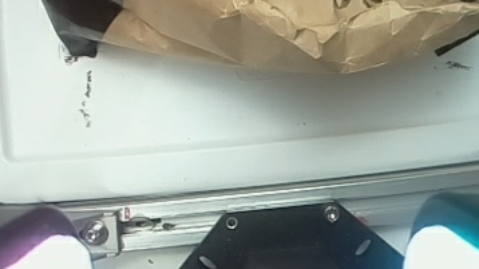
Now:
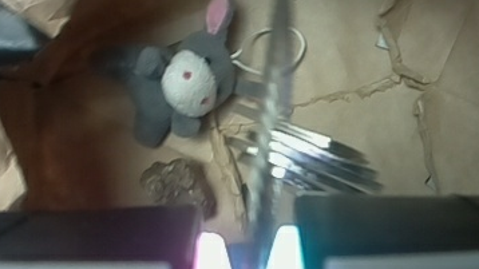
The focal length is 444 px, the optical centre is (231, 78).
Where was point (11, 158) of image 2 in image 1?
out of view
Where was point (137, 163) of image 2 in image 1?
out of view
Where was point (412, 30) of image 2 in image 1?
out of view
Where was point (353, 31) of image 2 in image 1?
out of view
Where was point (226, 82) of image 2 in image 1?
out of view
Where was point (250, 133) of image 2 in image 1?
out of view
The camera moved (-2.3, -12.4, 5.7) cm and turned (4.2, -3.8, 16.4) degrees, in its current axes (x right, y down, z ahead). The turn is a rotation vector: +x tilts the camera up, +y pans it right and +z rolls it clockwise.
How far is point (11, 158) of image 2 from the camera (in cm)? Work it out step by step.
In image 1: out of view, so can't triangulate
Depth ≈ 14.5 cm
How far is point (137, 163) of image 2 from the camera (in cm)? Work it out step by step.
In image 1: out of view, so can't triangulate
Depth ≈ 24.8 cm
